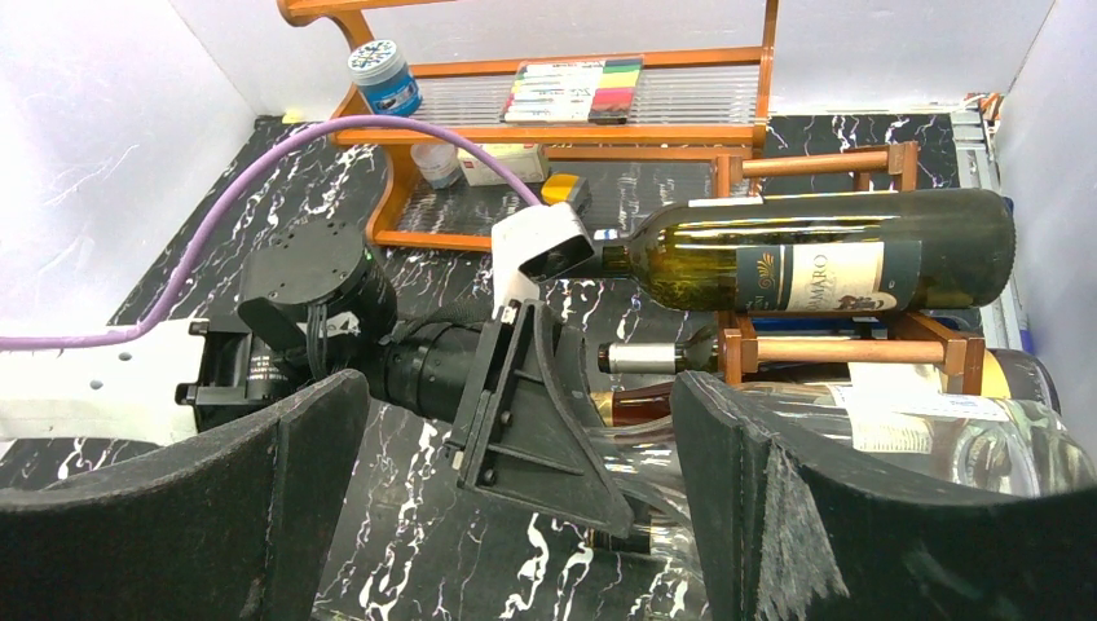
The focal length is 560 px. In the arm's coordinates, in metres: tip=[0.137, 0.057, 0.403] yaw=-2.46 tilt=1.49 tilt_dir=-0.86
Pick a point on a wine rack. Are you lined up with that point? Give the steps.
Wine rack: pixel (828, 351)
Spot straight below the gripper: (650, 602)
Gap right in the image ≈ 0.129 m
Gap up in the image ≈ 0.091 m
Image right, in the arm's axes = (cos(yaw), sin(yaw)) = (cos(-2.46), sin(-2.46)) = (-0.777, -0.630)
Image up, in the arm's axes = (-sin(yaw), cos(yaw)) = (0.630, -0.777)
Move = gap right × image right + gap up × image up = 0.129 × (-0.777, -0.630) + 0.091 × (0.630, -0.777) = (-0.043, -0.152) m
Goal = tip + move = (0.137, 0.057) + (-0.043, -0.152) = (0.094, -0.095) m
Length of the move = √((-0.043)² + (-0.152)²) = 0.158 m
Lined up (within 0.02 m)? 0.158 ≥ 0.02, so no
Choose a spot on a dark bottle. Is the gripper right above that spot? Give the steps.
Dark bottle: pixel (828, 252)
Spot straight below the gripper: (650, 602)
Gap right in the image ≈ 0.141 m
Gap up in the image ≈ 0.146 m
Image right, in the arm's axes = (cos(yaw), sin(yaw)) = (cos(-2.46), sin(-2.46)) = (-0.777, -0.630)
Image up, in the arm's axes = (-sin(yaw), cos(yaw)) = (0.630, -0.777)
Move = gap right × image right + gap up × image up = 0.141 × (-0.777, -0.630) + 0.146 × (0.630, -0.777) = (-0.018, -0.202) m
Goal = tip + move = (0.137, 0.057) + (-0.018, -0.202) = (0.119, -0.145) m
Length of the move = √((-0.018)² + (-0.202)²) = 0.203 m
Lined up (within 0.02 m)? 0.203 ≥ 0.02, so no
